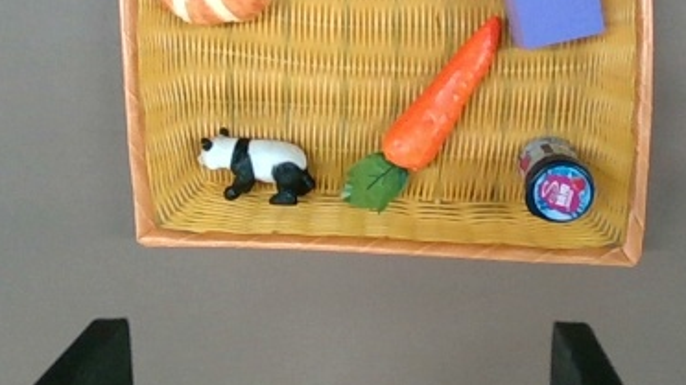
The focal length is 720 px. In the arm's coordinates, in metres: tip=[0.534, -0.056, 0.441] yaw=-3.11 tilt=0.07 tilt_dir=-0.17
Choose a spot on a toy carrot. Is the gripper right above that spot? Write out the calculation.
Toy carrot: at (413, 140)
Spot straight below the gripper: (408, 134)
Offset right in the picture ≈ 0.005 m
Offset up in the picture ≈ -0.005 m
Picture right, in the arm's axes = (cos(yaw), sin(yaw)) = (cos(-3.11), sin(-3.11)) = (-1.000, -0.032)
Picture up, in the arm's axes = (-sin(yaw), cos(yaw)) = (0.032, -1.000)
Move = offset right × picture right + offset up × picture up = 0.005 × (-1.000, -0.032) + (-0.005) × (0.032, -1.000) = (-0.005, 0.005) m
New position = tip + move = (0.534, -0.056) + (-0.005, 0.005) = (0.529, -0.051) m
Length of the move = √((-0.005)² + 0.005²) = 0.007 m
Lined up (within 0.02 m)? 0.007 < 0.02, so yes
